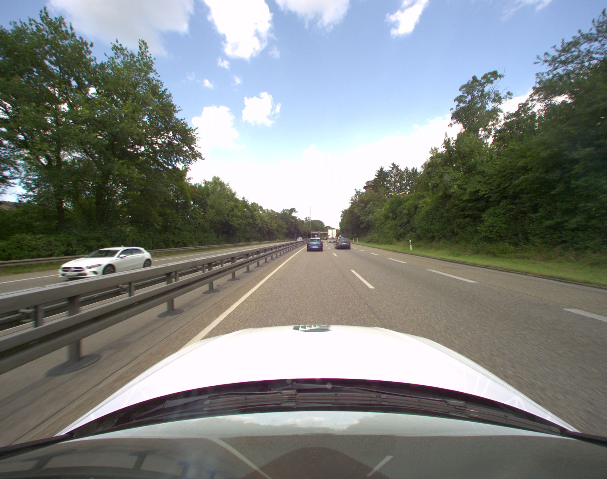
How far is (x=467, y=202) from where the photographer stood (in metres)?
16.8

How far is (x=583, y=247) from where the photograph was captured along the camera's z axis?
9910mm

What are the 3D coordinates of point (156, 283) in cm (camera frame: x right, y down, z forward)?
(-470, 139, 760)

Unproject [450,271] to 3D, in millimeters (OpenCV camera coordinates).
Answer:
(6345, 1380, 9908)

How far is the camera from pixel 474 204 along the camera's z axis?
16343mm

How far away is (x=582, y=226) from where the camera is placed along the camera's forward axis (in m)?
9.85

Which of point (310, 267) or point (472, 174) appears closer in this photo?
point (310, 267)

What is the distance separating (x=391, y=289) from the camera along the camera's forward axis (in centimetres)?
673

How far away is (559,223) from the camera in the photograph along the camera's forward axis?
434 inches

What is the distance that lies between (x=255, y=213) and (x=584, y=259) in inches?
2491

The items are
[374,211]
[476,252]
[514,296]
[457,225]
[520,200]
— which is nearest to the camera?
[514,296]

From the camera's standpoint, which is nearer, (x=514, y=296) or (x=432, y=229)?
(x=514, y=296)

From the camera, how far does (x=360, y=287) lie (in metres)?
7.11

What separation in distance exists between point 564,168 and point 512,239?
428 cm

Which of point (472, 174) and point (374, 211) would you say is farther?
point (374, 211)

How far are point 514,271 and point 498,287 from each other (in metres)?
4.08

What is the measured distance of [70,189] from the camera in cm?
1775

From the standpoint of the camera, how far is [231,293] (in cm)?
652

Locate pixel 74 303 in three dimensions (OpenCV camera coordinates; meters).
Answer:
(-2.98, 0.82, 3.12)

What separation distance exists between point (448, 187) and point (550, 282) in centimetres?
1084

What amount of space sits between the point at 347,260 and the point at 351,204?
51114mm

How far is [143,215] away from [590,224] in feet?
136

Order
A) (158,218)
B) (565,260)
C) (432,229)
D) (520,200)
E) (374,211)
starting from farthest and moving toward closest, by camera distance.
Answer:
(374,211) → (158,218) → (432,229) → (520,200) → (565,260)
